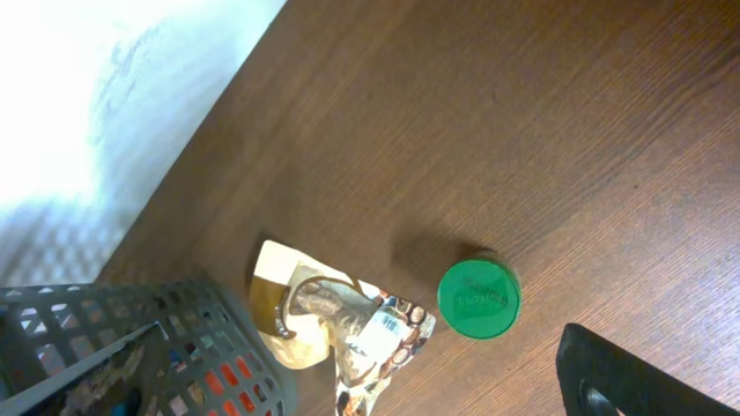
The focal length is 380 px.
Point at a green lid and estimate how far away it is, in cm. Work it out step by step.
Location: (479, 297)
Edges: (437, 298), (520, 298)
Span in pixels = 520 - 437 = 83 px
Physical span ~ 6.6 cm
Depth = focal length * physical span / span in pixels = 380 * 6.6 / 83 = 30.2 cm
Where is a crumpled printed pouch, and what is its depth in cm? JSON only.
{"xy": [346, 324], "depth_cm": 39.6}
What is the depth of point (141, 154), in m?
0.50
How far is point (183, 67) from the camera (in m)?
0.45
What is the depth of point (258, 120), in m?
0.49
